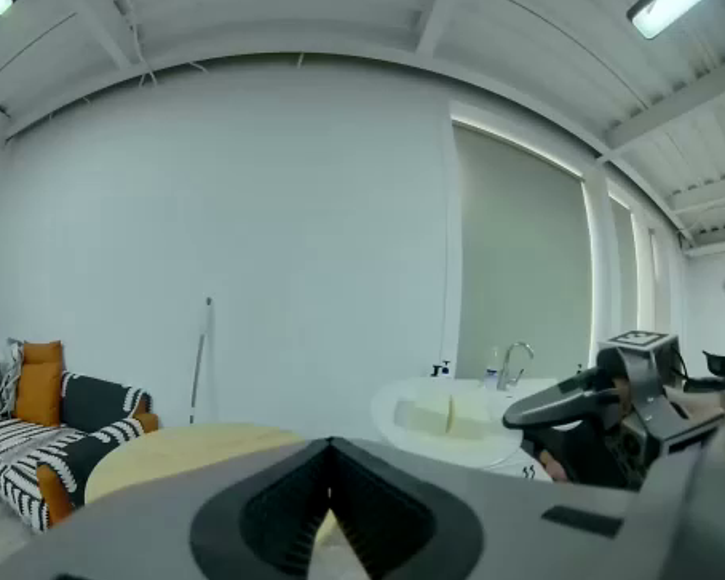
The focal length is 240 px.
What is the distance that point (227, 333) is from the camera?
988 millimetres

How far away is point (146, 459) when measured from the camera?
348 mm

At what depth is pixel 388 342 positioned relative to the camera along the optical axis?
111.9 cm

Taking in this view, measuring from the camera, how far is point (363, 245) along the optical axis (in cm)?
115.1

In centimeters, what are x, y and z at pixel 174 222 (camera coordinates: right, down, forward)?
(-93.0, -37.1, 99.9)

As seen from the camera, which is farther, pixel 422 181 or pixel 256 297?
pixel 422 181

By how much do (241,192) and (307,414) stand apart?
3.722 feet

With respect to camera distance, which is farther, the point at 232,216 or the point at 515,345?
the point at 515,345

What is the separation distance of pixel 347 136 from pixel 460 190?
2.263 ft

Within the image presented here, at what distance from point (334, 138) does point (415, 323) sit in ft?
3.444

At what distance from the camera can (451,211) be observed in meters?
1.265

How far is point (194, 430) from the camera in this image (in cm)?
55.2

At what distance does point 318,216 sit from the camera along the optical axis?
3.704 ft

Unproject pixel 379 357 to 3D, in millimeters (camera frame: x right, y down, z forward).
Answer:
(83, 314, 1103)

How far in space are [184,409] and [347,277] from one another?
1050 millimetres

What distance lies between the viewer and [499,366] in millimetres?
1176

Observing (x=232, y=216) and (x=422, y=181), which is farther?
(x=422, y=181)

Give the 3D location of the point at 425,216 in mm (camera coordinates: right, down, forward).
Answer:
(325, -379, 1231)

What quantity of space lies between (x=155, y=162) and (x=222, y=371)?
4.080 feet

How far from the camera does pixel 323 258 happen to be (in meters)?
1.110

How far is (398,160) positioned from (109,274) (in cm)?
168.0
